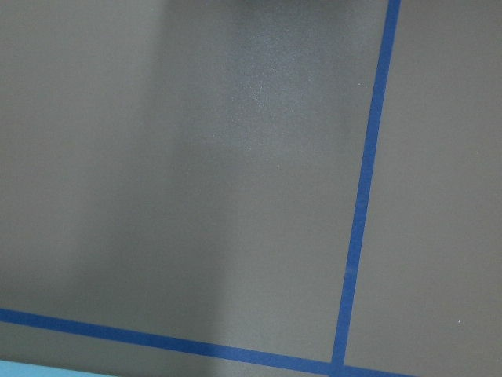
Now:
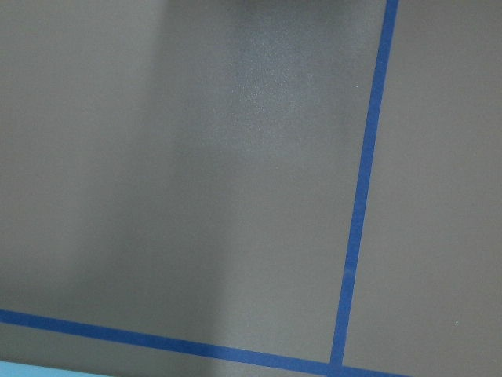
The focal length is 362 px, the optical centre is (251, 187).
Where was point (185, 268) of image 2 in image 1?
[185, 266]
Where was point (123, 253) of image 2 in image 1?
[123, 251]
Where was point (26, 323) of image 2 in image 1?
[25, 322]
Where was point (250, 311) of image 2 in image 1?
[251, 310]
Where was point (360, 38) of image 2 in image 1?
[362, 36]
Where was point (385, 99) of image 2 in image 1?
[387, 97]
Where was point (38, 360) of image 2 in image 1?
[37, 360]
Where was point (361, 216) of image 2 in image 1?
[363, 215]
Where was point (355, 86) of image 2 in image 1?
[357, 84]
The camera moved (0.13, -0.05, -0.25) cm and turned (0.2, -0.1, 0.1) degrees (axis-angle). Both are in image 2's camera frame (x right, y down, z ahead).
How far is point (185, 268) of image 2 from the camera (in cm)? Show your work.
In image 1: (185, 266)
Lens distortion: small
With the camera's turn undone = (185, 266) rotated by (-0.2, 0.1, -0.1) degrees = (186, 267)
Disparity in x = 186 − 185 = 1 px, too small to triangulate
Depth ≈ 29.6 cm
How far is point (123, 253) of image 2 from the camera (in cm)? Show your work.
In image 1: (123, 251)
Lens distortion: small
With the camera's turn undone = (123, 251) rotated by (-0.2, 0.1, -0.1) degrees = (124, 252)
Disparity in x = 124 − 123 = 1 px, too small to triangulate
Depth ≈ 29.6 cm
